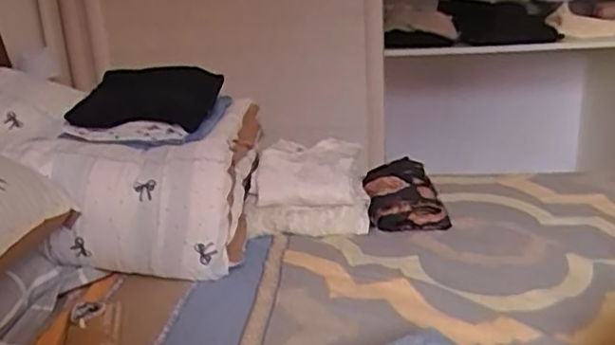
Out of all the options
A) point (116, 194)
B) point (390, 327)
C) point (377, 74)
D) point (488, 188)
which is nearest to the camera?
point (390, 327)

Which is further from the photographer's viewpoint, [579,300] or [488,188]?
[488,188]

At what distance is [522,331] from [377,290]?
23.8 cm

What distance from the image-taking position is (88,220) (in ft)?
3.40

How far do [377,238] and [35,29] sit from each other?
1.32 m

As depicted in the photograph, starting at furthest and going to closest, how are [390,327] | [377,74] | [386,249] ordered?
[377,74] → [386,249] → [390,327]

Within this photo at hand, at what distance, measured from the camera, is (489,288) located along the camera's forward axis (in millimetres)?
1028

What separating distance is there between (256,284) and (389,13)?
1320mm

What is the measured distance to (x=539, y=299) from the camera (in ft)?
2.96

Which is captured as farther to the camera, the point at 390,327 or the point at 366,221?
the point at 366,221

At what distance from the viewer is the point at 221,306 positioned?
3.209 feet

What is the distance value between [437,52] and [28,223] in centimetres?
141.6

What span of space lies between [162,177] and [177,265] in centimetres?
15.3

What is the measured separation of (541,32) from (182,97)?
3.781 feet

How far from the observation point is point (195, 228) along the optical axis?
1028mm

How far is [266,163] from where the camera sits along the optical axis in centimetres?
124.1

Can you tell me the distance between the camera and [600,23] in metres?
1.87

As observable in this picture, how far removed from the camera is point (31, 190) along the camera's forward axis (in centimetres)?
95.7

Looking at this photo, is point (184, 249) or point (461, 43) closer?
point (184, 249)

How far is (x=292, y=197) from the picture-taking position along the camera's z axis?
3.927 feet

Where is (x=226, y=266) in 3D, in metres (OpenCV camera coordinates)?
(-0.141, 0.164, 1.060)

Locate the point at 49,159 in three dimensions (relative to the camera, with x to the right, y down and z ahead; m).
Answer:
(-0.443, -0.022, 1.048)

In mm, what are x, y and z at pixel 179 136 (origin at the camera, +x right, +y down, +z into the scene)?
(-238, -68, 1136)
